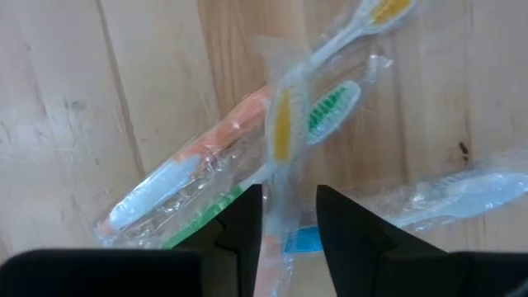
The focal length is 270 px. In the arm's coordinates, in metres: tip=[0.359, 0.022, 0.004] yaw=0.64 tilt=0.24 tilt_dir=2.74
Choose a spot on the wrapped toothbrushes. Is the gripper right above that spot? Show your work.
Wrapped toothbrushes: at (280, 141)
Where the gripper would land: (290, 186)
Error right in the image ~ -0.005 m
Error up in the image ~ 0.021 m
Image right, in the arm's axes = (cos(yaw), sin(yaw)) = (cos(0.64), sin(0.64)) = (0.802, 0.597)
Image up, in the arm's axes = (-sin(yaw), cos(yaw)) = (-0.597, 0.802)
Move = error right * image right + error up * image up = -0.005 * (0.802, 0.597) + 0.021 * (-0.597, 0.802) = (-0.017, 0.014) m
Goal = tip + move = (0.359, 0.022) + (-0.017, 0.014) = (0.342, 0.036) m
Distance to move = sqrt((-0.017)**2 + 0.014**2) = 0.022 m
Lined up (within 0.02 m)? 0.022 >= 0.02, so no
